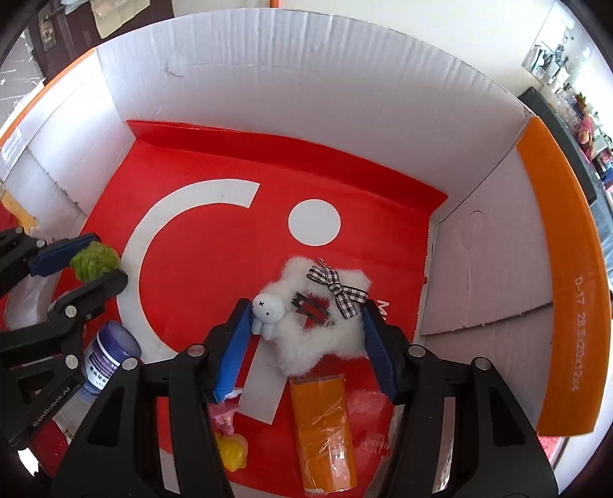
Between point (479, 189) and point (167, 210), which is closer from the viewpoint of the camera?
point (479, 189)

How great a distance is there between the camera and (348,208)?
0.150 meters

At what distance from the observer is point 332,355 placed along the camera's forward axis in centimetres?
11.0

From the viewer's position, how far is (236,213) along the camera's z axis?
145mm

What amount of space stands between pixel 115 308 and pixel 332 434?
146mm

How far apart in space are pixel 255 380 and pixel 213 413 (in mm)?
30

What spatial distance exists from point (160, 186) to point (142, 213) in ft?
0.078

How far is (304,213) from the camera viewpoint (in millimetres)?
147

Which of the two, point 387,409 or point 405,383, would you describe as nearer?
point 405,383

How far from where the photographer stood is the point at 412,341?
0.120 metres

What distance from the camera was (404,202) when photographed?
151mm

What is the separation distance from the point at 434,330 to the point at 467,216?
0.067 meters

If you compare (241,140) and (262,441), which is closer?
(262,441)

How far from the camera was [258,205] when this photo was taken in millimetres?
148

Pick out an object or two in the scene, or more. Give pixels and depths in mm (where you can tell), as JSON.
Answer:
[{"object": "checkered bow", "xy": [337, 290], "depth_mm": 114}, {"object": "orange wrapped packet", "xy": [326, 428], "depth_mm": 89}, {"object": "purple-capped bottle", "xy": [109, 352]}, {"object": "yellow duck toy", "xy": [229, 451]}]

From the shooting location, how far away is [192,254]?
0.433 ft

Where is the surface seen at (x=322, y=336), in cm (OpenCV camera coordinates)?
(0.9, 4.3, 10.5)

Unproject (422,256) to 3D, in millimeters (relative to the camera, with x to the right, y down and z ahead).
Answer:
(77, 8, 141)
